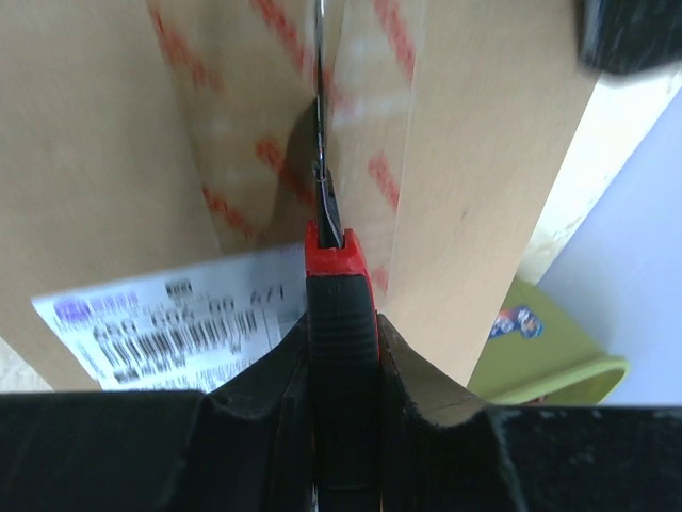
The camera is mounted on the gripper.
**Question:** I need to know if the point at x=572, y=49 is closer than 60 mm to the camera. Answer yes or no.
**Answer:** No.

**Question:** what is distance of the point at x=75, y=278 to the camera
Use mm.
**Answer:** 104 mm.

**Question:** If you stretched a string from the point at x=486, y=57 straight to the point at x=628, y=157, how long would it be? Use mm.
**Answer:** 486 mm.

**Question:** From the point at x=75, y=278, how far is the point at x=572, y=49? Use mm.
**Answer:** 142 mm.

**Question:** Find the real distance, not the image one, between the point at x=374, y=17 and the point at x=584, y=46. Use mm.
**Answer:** 62 mm.

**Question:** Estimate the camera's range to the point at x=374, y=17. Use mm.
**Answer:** 85 mm.

